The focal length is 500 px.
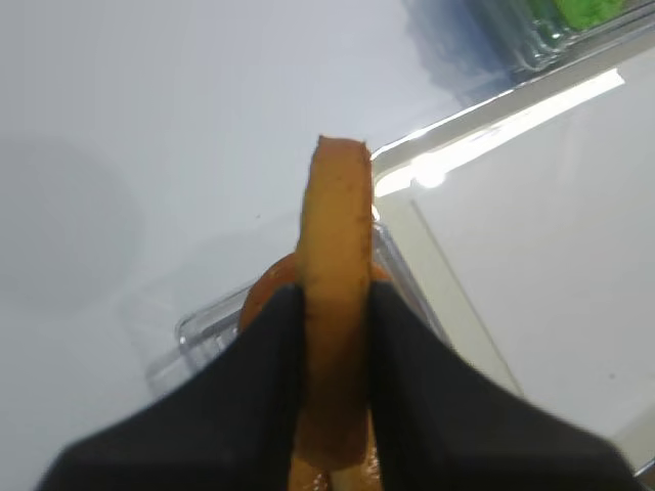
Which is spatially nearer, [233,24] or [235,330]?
[235,330]

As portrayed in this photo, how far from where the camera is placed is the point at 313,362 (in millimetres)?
109

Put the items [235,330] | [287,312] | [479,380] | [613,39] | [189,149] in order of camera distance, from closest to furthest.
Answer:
[479,380] → [287,312] → [235,330] → [189,149] → [613,39]

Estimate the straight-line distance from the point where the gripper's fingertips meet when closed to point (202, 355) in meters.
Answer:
0.222

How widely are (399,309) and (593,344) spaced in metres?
0.309

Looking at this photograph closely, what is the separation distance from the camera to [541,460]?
51 millimetres

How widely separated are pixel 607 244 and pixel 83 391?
0.369 metres

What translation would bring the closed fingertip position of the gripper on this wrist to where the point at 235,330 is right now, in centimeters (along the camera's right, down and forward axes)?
(-6.0, 4.1, 20.0)

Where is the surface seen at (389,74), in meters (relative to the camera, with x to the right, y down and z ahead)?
(0.047, -0.114, 0.387)

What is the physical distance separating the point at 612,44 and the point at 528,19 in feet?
0.287

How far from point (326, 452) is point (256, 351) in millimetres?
43

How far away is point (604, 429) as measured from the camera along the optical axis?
13.31 inches

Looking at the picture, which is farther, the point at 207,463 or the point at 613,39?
the point at 613,39

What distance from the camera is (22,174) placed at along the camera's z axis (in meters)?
0.333

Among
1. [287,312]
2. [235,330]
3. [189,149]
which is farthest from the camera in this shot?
[189,149]

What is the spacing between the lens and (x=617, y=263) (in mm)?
369

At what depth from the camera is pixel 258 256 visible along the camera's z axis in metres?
0.340

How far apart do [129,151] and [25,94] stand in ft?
0.267

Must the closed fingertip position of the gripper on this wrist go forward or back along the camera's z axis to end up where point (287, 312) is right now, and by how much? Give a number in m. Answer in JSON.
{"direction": "back", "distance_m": 0.021}

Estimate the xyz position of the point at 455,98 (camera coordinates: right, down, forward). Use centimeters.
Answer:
(9.8, -9.6, 38.9)

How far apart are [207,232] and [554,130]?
27.2 centimetres

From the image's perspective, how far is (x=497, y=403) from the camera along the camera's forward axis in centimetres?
6.8

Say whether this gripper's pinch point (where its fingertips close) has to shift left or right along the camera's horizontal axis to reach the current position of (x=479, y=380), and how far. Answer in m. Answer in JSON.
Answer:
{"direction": "right", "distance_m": 0.022}

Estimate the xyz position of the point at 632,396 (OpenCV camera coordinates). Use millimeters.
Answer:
(208, 119, 346)

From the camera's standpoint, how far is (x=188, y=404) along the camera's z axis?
6.8 centimetres

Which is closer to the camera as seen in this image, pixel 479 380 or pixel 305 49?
pixel 479 380

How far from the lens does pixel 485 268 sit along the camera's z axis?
0.355 metres
